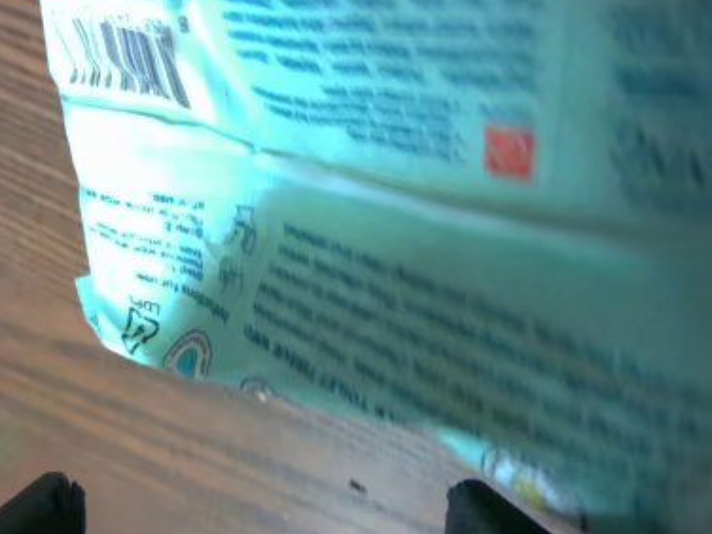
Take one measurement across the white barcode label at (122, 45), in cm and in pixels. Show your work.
Actual size ≈ 1.0 cm
Opposite edges: (114, 89), (128, 20)
Size in pixels = √((128 − 114)² + (89 − 20)²) = 70 px
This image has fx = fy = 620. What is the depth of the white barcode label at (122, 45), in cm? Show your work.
Depth = focal length × actual size / size in pixels = 620 × 1.0 / 70 = 8.9 cm
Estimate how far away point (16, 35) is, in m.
0.120
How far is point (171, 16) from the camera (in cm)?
7.8
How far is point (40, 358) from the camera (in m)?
0.177
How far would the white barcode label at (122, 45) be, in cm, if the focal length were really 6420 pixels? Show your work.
Depth = focal length × actual size / size in pixels = 6420 × 1.0 / 70 = 91.7 cm
